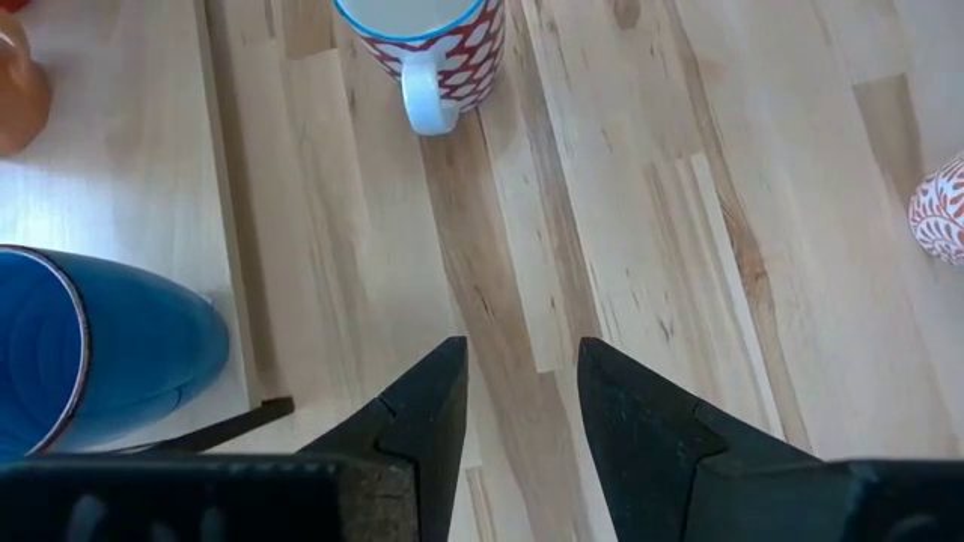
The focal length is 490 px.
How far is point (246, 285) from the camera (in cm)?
32.9
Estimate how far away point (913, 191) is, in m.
0.286
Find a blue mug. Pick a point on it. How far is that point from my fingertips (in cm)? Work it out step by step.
Where the fingertips would meet: at (530, 360), depth ≈ 11.0 cm
Blue mug: at (112, 337), depth ≈ 18.8 cm
Forward = object depth − fingertip depth = 18.8 − 11.0 = 7.8 cm
Right of the fingertips ≈ -15.5 cm
Down from the fingertips ≈ 0.5 cm
Straight-line distance = √(forward² + right² + down²) = √(7.8² + (-15.5)² + 0.5²) = 17.4 cm
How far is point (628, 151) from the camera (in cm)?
30.9
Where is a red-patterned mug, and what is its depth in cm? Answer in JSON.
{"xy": [433, 39], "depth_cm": 22.2}
